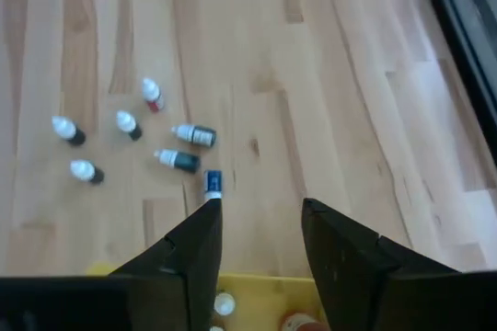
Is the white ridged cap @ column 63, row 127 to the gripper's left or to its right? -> Left.
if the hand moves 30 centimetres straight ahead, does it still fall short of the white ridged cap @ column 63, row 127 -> No.
